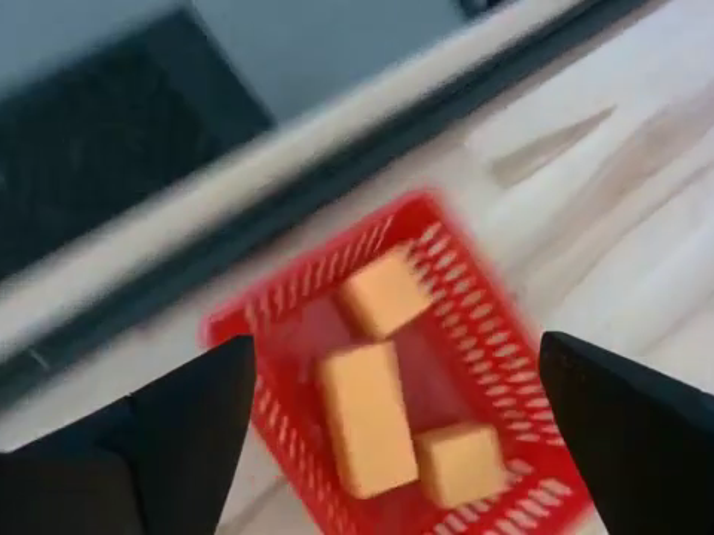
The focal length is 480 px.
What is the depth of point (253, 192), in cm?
23.4
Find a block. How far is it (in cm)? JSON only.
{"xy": [371, 437], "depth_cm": 20.4}
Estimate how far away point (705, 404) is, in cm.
6.9
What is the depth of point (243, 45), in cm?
25.7
